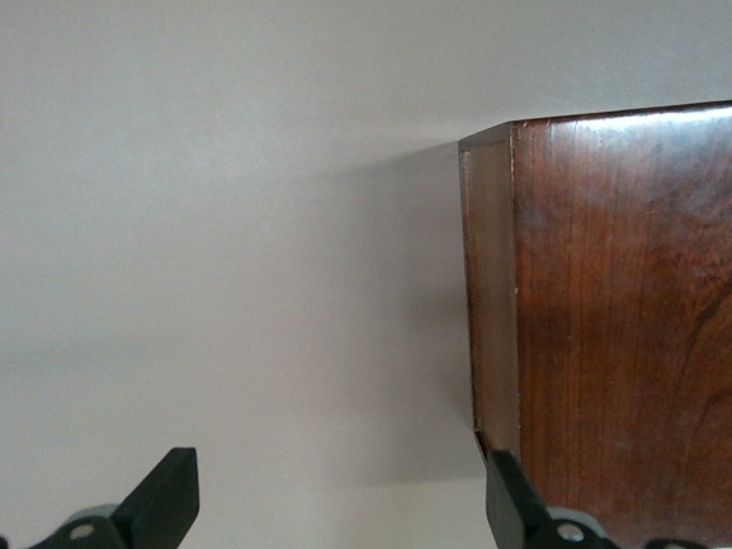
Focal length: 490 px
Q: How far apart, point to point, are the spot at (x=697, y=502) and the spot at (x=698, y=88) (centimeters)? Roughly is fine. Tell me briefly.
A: Between the spot at (x=697, y=502) and the spot at (x=698, y=88), the distance is 41 centimeters.
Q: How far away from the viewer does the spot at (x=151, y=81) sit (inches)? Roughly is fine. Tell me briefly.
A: The depth of the spot at (x=151, y=81) is 21 inches.
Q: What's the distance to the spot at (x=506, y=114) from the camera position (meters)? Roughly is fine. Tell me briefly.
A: The spot at (x=506, y=114) appears at a camera distance of 0.52 meters.
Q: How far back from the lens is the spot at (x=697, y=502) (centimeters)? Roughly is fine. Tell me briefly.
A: Looking through the camera, the spot at (x=697, y=502) is about 37 centimeters away.
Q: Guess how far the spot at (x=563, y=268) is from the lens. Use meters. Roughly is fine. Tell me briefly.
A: The spot at (x=563, y=268) sits 0.34 meters from the camera.
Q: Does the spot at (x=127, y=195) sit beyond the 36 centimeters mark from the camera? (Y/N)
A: Y
